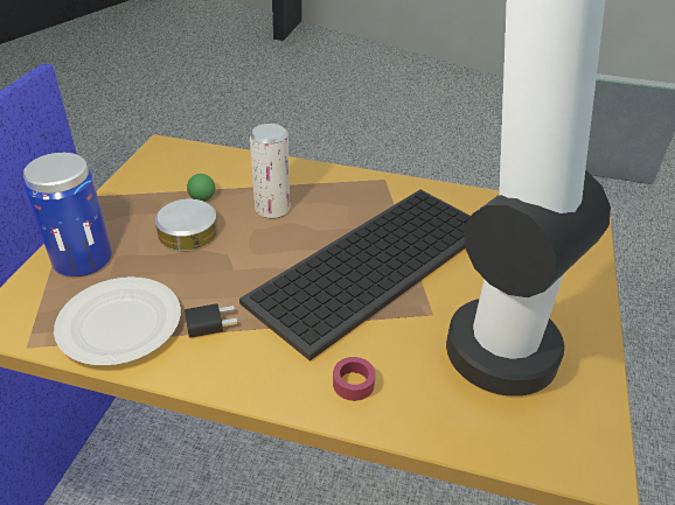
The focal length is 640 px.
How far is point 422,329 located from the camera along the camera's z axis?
2.568 ft

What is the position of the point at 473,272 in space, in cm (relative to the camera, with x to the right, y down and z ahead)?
(18.4, 2.7, 86.7)

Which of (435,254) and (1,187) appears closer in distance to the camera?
(435,254)

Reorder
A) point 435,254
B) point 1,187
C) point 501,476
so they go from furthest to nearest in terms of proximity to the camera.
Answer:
point 1,187, point 435,254, point 501,476

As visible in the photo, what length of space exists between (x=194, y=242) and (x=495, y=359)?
430mm

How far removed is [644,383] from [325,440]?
1.265m

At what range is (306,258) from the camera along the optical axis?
2.818 ft

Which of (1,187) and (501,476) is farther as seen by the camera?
(1,187)

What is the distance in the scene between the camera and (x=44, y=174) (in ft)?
2.486

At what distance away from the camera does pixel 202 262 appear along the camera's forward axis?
2.846 feet

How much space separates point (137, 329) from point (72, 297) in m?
0.098

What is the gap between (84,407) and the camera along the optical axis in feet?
4.683

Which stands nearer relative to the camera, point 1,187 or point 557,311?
point 557,311

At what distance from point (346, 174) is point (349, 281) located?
0.923ft

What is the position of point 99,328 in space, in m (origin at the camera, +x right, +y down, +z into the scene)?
(-0.287, 0.092, 0.764)

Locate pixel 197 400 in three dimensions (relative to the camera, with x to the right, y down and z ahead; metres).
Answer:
(-0.152, 0.162, 0.692)

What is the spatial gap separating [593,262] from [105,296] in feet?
2.150

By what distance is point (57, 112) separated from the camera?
45.24 inches

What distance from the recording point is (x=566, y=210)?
0.587 metres

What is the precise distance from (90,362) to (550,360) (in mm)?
511

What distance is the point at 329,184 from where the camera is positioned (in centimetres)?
102.2

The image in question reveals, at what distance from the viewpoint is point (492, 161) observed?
2457 millimetres

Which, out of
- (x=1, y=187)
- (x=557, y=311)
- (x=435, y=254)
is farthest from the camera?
(x=1, y=187)
